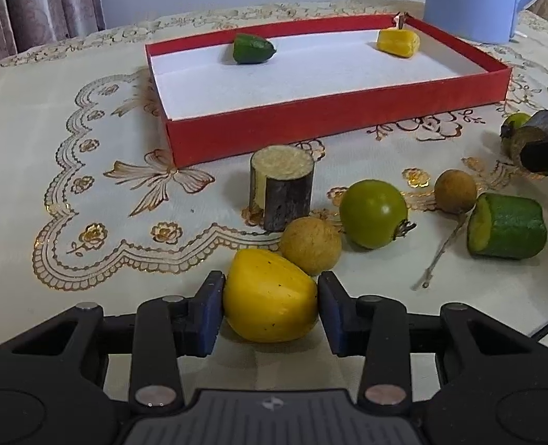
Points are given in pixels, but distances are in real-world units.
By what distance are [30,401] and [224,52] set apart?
1.285ft

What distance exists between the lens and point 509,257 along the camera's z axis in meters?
0.191

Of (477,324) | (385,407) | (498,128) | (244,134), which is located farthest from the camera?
(498,128)

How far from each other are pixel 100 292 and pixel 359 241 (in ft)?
0.437

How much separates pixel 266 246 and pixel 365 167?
9.5 cm

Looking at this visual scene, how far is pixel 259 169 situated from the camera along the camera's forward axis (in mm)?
199

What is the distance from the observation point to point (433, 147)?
27.0 cm

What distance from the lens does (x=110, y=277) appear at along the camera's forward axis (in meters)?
0.189

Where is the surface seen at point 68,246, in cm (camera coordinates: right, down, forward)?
(-11.8, 1.6, 20.4)

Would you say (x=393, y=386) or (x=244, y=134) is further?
(x=244, y=134)

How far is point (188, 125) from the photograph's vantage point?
0.231m

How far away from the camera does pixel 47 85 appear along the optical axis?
374mm

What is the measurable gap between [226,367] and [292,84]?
26.5 cm

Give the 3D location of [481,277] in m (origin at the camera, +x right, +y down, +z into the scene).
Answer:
(0.108, 0.031, 0.184)

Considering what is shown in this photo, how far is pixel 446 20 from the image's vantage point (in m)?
0.493

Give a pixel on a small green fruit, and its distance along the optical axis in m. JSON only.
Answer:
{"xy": [253, 49], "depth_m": 0.362}

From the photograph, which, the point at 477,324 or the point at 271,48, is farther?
the point at 271,48

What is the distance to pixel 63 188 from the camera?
0.795 feet
